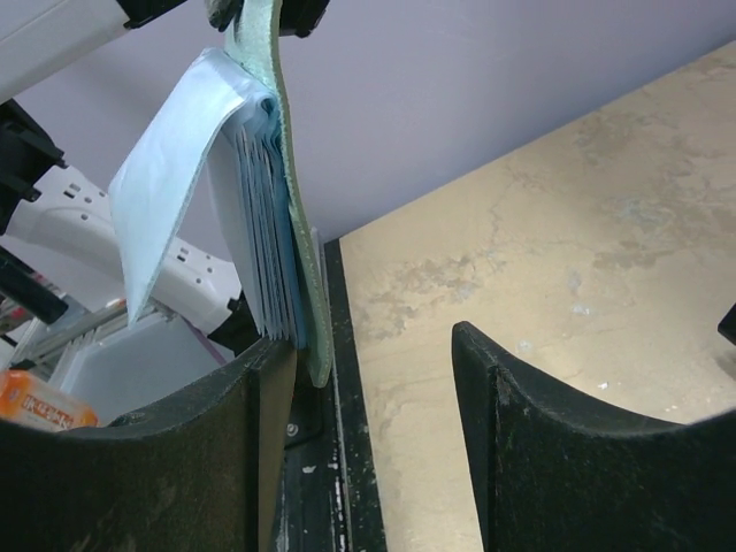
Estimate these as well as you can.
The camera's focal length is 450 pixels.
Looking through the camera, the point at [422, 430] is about 45 centimeters away.
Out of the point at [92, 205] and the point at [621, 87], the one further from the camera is the point at [621, 87].
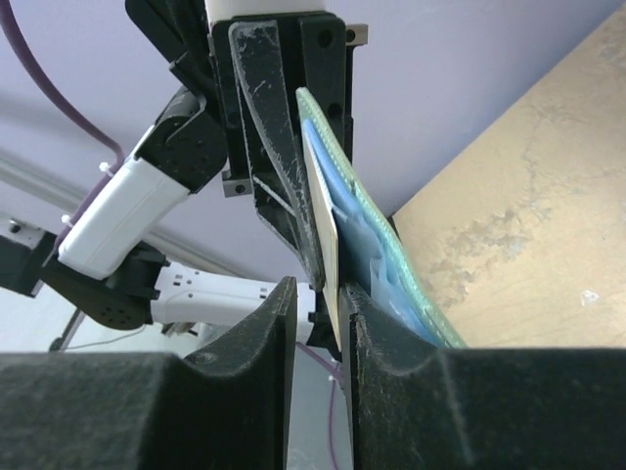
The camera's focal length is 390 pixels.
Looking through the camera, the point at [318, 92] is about 18 centimeters away.
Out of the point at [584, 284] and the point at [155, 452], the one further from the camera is the point at [584, 284].
